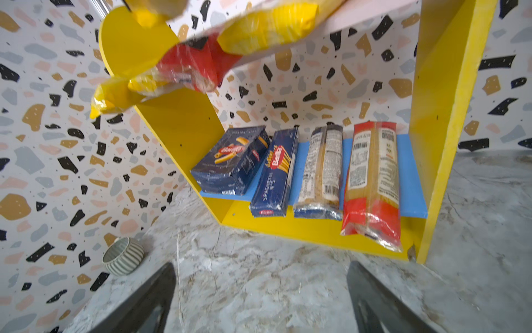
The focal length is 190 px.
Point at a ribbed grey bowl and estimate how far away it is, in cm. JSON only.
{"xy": [122, 257], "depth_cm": 54.9}
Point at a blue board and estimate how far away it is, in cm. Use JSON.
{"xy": [412, 206], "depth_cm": 28.8}
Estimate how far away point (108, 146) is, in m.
0.680
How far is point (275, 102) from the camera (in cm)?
64.7
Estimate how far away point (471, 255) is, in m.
0.333
